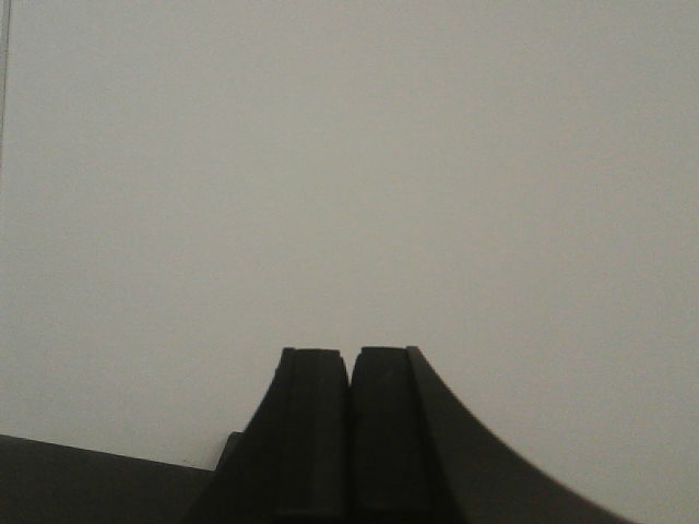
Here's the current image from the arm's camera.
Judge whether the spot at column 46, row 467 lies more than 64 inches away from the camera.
no
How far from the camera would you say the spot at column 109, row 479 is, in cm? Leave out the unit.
79.5
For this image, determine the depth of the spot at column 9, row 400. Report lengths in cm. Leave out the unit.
89.4
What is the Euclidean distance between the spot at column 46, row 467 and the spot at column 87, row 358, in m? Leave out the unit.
0.166
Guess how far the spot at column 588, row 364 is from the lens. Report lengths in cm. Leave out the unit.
77.4
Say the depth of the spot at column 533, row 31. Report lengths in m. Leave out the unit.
0.759
